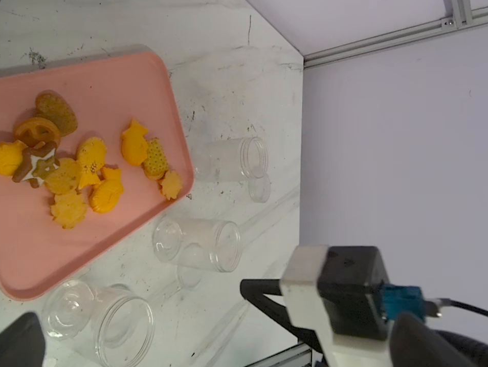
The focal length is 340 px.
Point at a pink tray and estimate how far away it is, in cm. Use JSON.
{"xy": [112, 90], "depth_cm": 48.2}
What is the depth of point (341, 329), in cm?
16.7
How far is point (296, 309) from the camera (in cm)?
17.5
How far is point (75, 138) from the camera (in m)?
0.43
